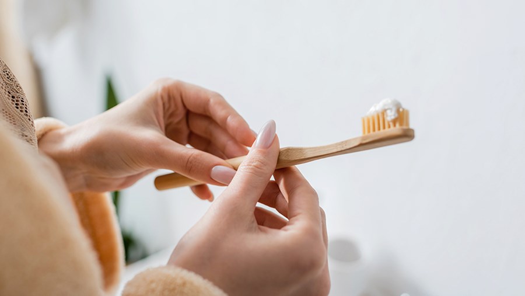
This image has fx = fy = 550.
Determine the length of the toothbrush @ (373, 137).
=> About 17.5 cm.
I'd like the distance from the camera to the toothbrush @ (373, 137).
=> Approximately 35.5 cm.
